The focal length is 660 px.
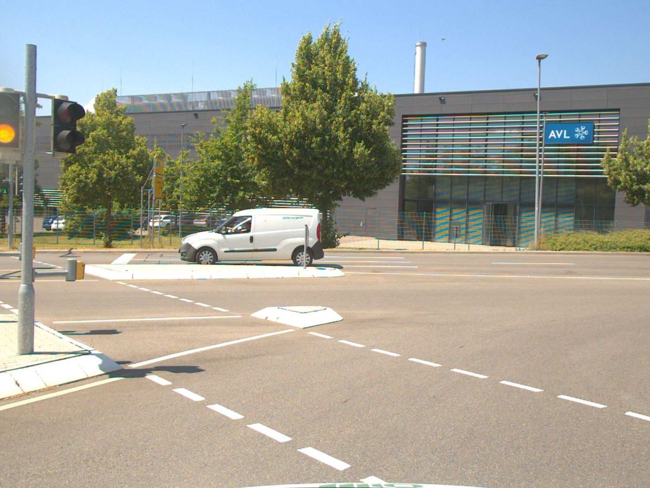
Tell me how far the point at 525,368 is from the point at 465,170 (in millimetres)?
48902

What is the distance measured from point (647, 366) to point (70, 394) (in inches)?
268

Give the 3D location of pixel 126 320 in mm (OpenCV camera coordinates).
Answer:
(-3273, 1195, 10885)

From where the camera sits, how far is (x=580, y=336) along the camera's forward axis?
1035cm

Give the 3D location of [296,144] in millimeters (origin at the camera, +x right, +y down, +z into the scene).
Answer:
(-1269, -4176, 28998)

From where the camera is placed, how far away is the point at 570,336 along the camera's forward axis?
10424mm

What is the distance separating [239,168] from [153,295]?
25883mm

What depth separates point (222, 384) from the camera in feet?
22.2

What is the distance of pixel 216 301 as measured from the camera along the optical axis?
13.4 meters

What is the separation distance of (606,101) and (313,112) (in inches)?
1113

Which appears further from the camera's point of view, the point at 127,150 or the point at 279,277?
the point at 127,150

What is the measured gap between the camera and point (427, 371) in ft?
24.7

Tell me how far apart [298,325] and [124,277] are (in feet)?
25.9

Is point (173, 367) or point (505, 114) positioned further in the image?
point (505, 114)

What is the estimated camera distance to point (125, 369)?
7274 mm

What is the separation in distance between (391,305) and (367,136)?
17.1 m

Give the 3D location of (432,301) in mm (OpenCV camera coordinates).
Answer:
(2321, 1174, 14144)

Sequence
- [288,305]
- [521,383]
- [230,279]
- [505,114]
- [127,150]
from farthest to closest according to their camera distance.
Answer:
1. [505,114]
2. [127,150]
3. [230,279]
4. [288,305]
5. [521,383]

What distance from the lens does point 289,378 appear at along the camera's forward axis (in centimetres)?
711

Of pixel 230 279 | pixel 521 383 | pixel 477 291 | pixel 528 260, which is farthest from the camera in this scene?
pixel 528 260

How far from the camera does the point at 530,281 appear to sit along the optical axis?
60.9 ft

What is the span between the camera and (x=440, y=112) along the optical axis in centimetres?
5332

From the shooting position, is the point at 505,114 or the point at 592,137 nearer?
the point at 592,137
